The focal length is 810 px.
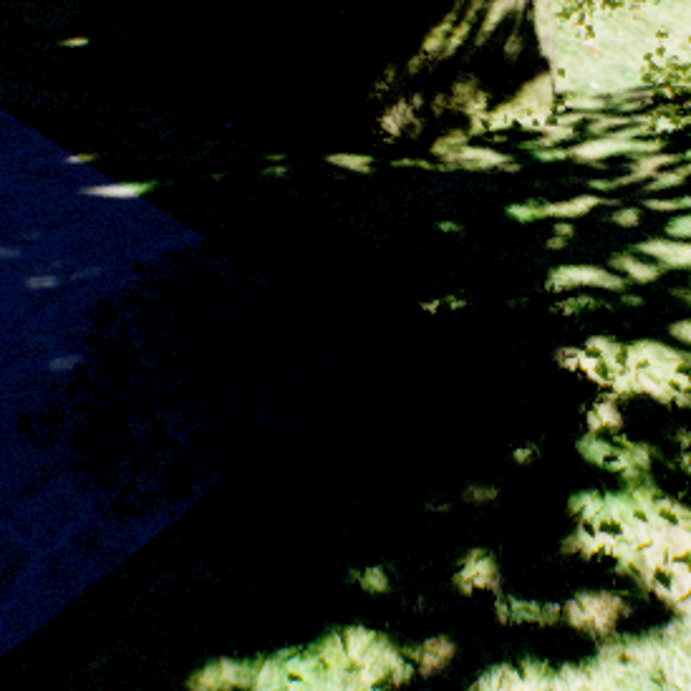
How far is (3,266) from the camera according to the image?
5631mm

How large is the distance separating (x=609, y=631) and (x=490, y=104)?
456 cm

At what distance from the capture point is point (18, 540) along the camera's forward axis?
420cm

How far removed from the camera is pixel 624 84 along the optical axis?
7409mm

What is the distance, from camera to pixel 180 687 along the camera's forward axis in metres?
3.67

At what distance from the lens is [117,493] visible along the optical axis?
4338 millimetres

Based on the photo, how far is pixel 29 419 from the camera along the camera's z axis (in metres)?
4.67

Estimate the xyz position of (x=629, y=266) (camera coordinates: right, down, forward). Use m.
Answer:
(1.99, -0.55, 5.37)

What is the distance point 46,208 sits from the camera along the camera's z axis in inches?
240

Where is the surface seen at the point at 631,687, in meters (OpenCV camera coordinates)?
(1.21, 1.37, 3.46)

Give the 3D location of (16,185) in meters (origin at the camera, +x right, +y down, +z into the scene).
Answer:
(-2.28, -1.22, 6.31)

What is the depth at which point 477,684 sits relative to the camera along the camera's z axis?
3541 mm

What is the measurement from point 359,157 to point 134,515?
11.0 feet

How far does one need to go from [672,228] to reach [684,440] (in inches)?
79.9

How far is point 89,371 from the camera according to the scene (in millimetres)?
4923
